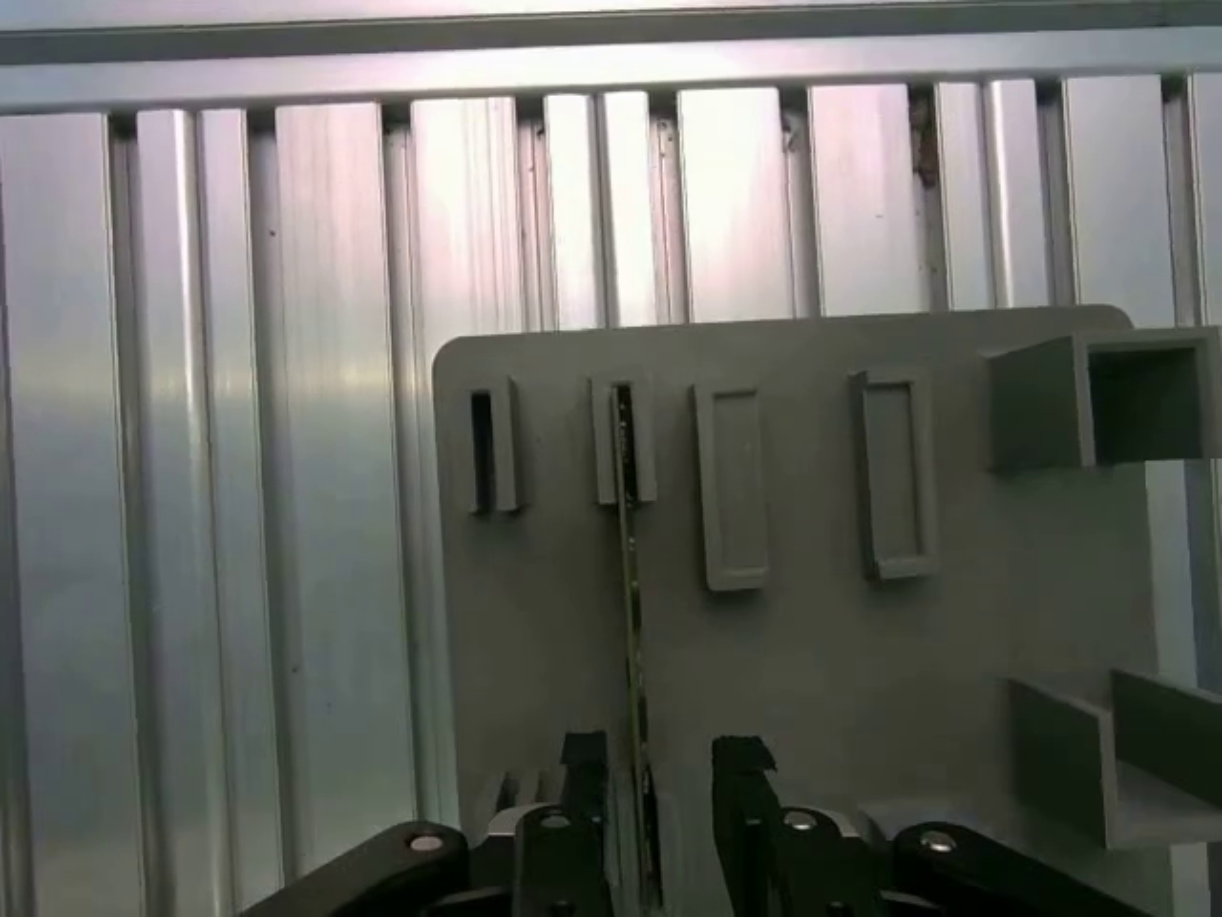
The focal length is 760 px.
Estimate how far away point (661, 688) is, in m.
0.21
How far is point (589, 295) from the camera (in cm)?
22.4
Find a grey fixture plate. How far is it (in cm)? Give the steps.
Location: (829, 635)
Endpoints: (451, 637), (1149, 608)
Apparent size = sqrt((1149 - 451)**2 + (637 - 608)**2) = 699 px
Real size ~ 20.4 cm
Depth = focal length * real size / apparent size = 760 * 20.4 / 699 = 22.2 cm
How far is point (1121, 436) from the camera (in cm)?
21.2
